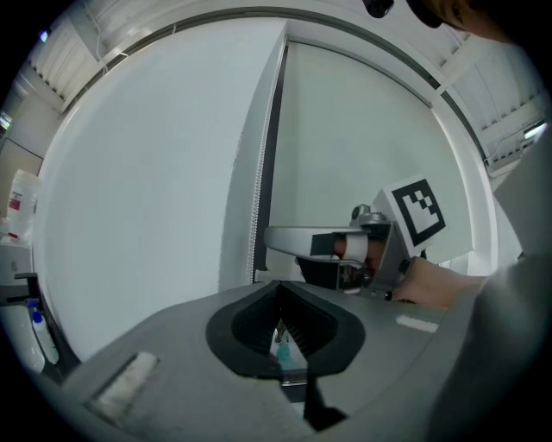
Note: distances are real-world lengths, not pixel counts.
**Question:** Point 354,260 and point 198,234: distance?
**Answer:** approx. 124 mm

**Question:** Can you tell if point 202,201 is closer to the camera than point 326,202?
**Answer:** yes

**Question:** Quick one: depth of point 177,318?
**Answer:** approx. 47 mm

